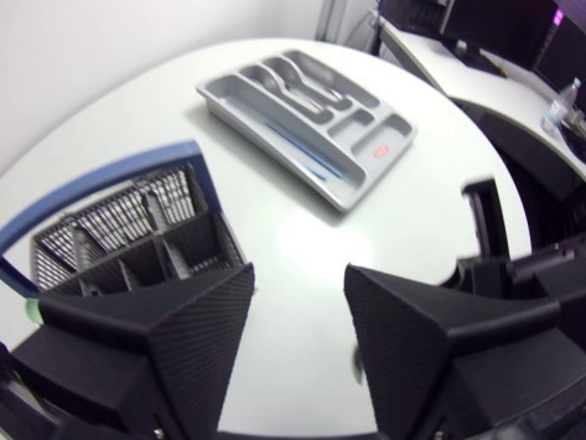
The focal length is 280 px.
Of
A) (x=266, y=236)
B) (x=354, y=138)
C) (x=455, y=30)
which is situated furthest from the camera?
(x=455, y=30)

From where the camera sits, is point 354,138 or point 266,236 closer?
point 266,236

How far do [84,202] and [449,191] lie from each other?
655 millimetres

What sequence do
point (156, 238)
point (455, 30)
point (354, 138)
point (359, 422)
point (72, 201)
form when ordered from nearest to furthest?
point (72, 201) < point (156, 238) < point (359, 422) < point (354, 138) < point (455, 30)

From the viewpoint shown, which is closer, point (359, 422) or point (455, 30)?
point (359, 422)

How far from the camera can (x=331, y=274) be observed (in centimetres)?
37.1

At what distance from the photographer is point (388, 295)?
0.07 meters

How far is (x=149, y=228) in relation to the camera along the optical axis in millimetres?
331

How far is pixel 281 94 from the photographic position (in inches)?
20.86

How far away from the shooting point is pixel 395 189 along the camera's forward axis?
0.46m

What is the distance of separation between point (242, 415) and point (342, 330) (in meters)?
0.17

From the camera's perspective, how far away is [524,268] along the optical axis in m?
0.12

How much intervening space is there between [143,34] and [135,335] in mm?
735

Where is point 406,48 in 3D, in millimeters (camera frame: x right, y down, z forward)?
(430, -638, 853)

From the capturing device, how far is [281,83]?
526mm

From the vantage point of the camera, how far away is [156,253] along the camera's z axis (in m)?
0.26

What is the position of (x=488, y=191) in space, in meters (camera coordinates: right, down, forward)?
(0.114, -0.015, 0.134)

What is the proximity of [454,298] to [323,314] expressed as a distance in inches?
11.82

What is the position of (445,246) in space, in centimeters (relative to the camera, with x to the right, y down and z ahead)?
(25.2, 4.7, 41.7)

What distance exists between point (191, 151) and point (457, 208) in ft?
1.55

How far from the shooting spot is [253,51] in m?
0.66

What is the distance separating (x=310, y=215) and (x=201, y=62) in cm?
50.4
